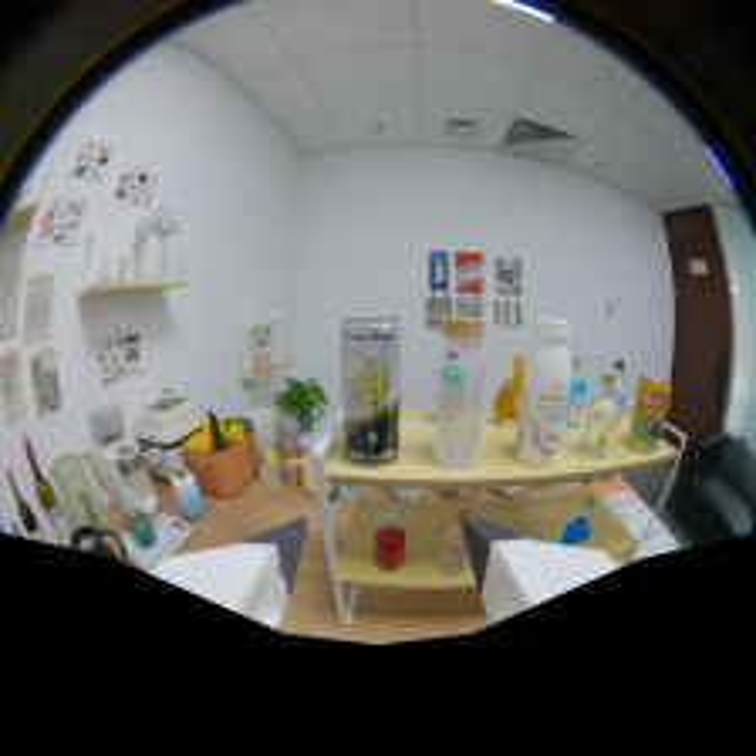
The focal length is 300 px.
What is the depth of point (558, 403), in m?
0.243
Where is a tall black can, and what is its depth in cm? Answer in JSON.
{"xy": [369, 389], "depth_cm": 25.9}
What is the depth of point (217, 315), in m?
1.156
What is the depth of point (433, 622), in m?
0.357
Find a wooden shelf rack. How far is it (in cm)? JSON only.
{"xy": [491, 470], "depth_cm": 26.7}
